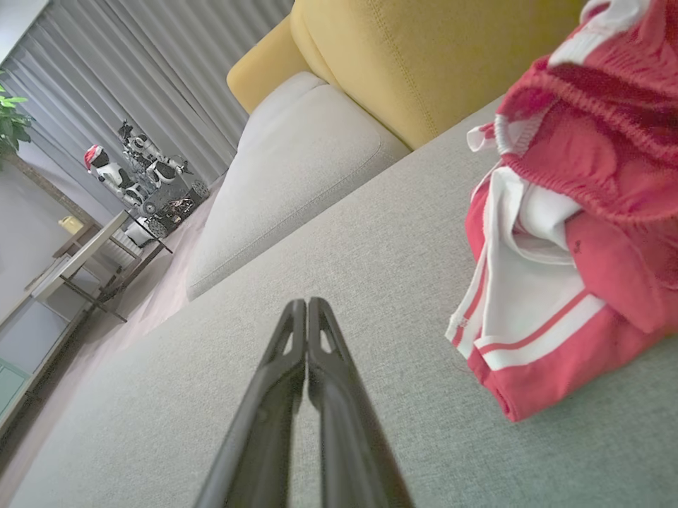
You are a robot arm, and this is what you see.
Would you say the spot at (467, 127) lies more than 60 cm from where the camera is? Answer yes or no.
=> No.
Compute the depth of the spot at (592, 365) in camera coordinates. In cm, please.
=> It's roughly 15.7 cm from the lens.
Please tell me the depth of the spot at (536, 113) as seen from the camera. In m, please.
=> The camera is 0.189 m from the spot at (536, 113).
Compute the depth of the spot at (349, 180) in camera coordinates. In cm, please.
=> Depth: 64.4 cm.
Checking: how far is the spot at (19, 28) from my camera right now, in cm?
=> Somewhere near 284.0 cm.
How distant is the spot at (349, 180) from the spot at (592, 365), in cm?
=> Close to 52.7 cm.
